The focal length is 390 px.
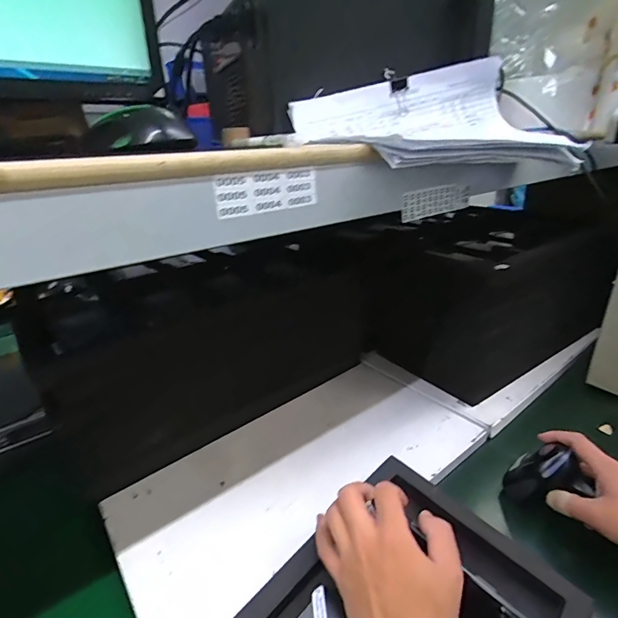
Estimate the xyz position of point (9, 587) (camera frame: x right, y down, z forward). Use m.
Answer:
(-0.462, 0.430, 0.605)

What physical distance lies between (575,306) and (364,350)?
37.0cm

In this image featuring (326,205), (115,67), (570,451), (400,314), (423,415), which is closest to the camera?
(326,205)

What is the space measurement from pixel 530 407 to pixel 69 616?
654 mm

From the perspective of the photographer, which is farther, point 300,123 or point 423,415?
point 423,415

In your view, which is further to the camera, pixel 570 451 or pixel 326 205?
pixel 570 451

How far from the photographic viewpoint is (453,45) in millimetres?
500

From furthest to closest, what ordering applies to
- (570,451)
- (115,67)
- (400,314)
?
1. (400,314)
2. (115,67)
3. (570,451)

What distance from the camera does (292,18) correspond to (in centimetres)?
43.0

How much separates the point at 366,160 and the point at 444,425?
41.9 cm

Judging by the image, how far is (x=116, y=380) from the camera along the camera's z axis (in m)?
0.54

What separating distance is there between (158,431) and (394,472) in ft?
1.07

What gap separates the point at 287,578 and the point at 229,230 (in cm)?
31.0

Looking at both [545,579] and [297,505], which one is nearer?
[545,579]

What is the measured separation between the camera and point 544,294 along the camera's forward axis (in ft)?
1.82

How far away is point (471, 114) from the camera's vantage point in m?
0.50

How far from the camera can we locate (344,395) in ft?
2.21

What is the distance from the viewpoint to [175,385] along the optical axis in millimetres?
558

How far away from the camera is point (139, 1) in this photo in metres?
0.49

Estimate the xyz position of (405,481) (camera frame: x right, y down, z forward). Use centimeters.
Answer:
(11.4, 20.4, 46.3)

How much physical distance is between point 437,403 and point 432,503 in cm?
22.6

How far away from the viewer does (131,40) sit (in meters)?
0.50

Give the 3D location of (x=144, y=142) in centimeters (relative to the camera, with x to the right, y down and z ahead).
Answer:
(-13.6, -13.8, 32.3)
